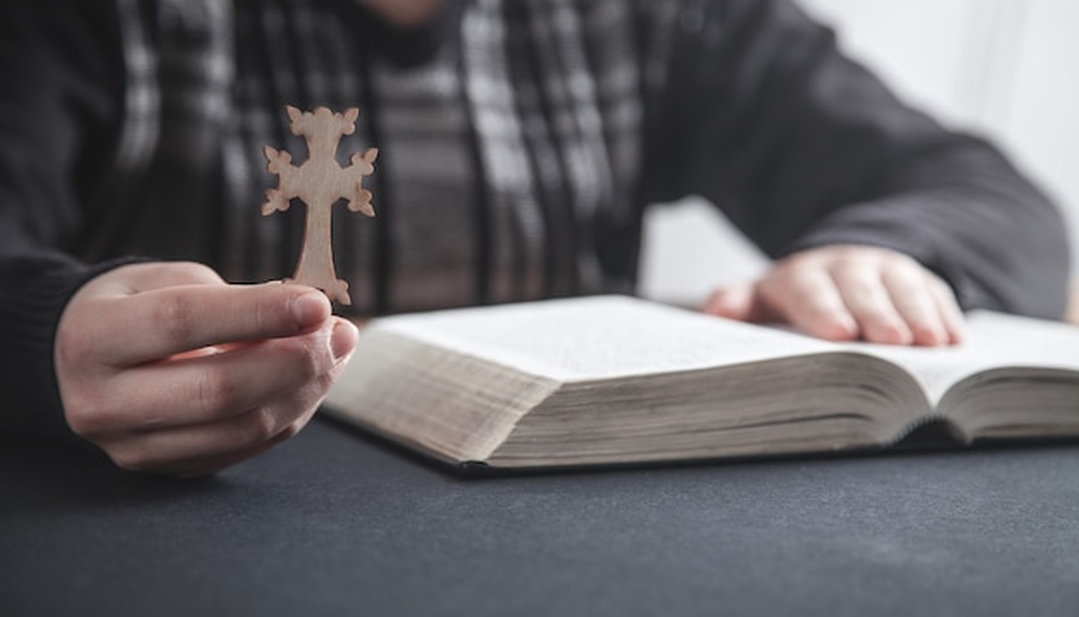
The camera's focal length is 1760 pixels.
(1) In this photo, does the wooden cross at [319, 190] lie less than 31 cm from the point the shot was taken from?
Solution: no
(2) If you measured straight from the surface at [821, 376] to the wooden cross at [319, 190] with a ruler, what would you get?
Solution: I get 20.1 cm.
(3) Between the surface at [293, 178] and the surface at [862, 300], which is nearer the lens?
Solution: The surface at [293, 178], I think.
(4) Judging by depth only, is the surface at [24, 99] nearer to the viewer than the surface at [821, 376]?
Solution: no
